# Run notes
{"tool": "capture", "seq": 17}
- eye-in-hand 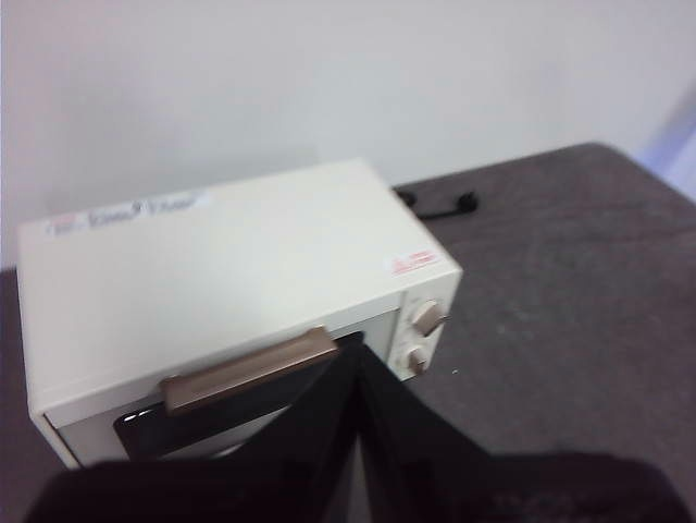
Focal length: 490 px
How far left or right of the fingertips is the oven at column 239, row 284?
101 mm left.
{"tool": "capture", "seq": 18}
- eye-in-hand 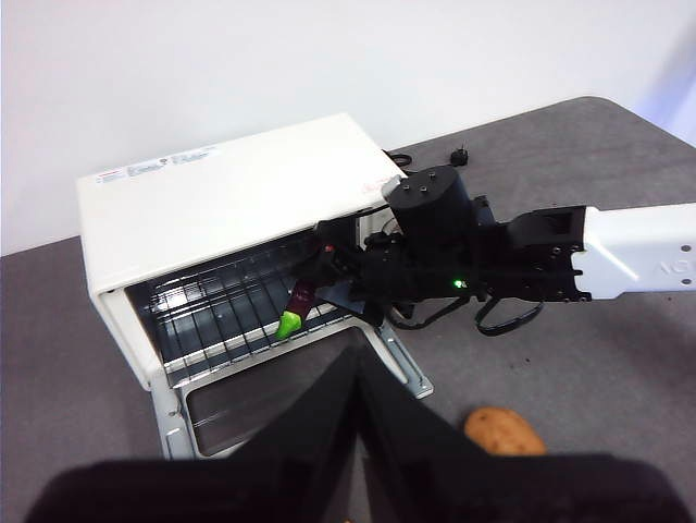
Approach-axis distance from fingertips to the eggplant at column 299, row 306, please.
403 mm.
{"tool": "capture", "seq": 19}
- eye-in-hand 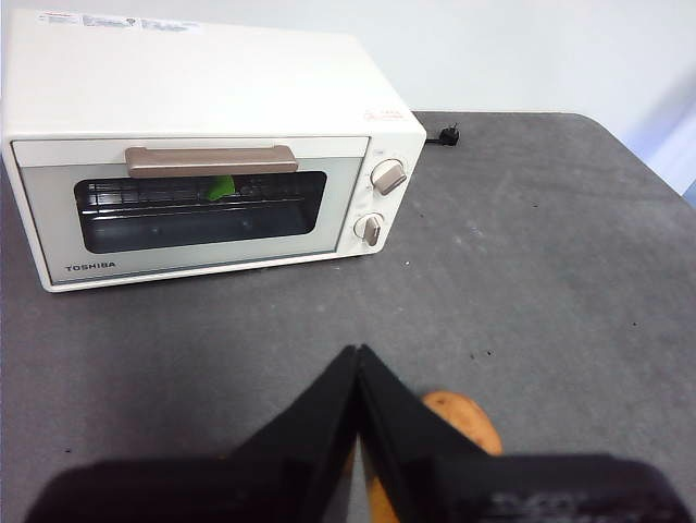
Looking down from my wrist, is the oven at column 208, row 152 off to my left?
Yes.
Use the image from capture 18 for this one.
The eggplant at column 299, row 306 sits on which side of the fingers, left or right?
Left.
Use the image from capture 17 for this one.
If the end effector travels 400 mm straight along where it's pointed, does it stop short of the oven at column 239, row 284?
No.
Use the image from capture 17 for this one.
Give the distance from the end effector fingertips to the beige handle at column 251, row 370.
280 mm.
